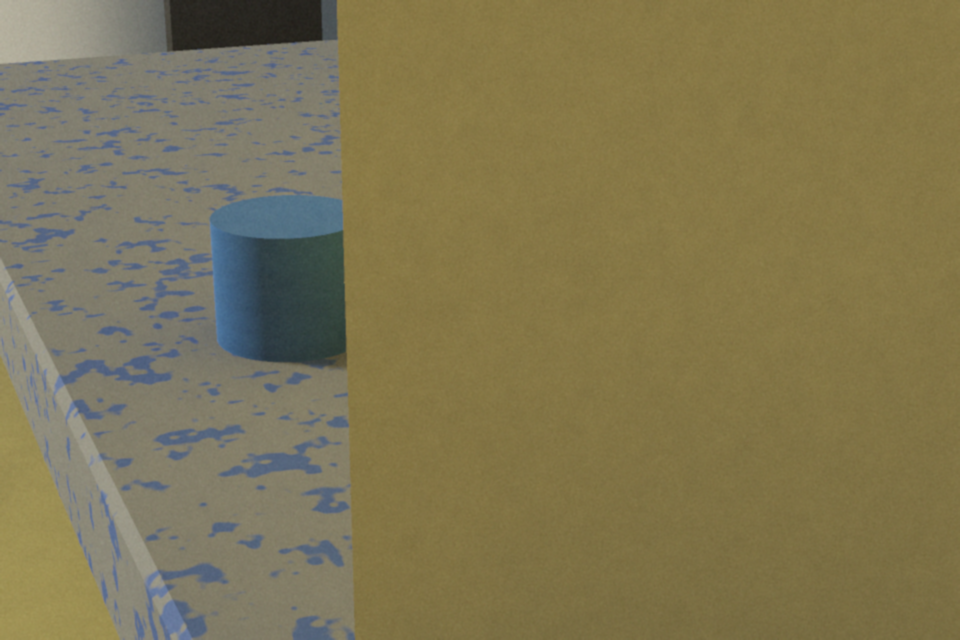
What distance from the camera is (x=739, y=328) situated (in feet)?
0.519

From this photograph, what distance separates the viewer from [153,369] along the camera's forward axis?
11.44 inches

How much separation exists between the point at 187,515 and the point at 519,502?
8.3 cm

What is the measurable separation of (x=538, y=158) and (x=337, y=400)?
130mm

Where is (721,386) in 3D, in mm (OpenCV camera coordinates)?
(27, 7, 161)

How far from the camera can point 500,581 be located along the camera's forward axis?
174 millimetres

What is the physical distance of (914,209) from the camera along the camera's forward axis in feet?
0.494

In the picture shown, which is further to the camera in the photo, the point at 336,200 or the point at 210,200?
the point at 210,200

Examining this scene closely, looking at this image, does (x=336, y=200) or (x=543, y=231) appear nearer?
(x=543, y=231)

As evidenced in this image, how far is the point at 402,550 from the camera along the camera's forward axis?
0.572 feet

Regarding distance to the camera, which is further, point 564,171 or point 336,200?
point 336,200

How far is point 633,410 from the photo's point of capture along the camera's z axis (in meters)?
0.163

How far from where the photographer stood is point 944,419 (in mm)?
158

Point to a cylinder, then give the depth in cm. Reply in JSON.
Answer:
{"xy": [280, 278], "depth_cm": 28.8}

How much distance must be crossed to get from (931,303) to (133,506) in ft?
0.449

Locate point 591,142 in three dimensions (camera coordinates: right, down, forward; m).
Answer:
(0.012, -0.019, 0.154)

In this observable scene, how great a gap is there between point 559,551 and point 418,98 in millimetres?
56

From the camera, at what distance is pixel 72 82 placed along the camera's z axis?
0.556m
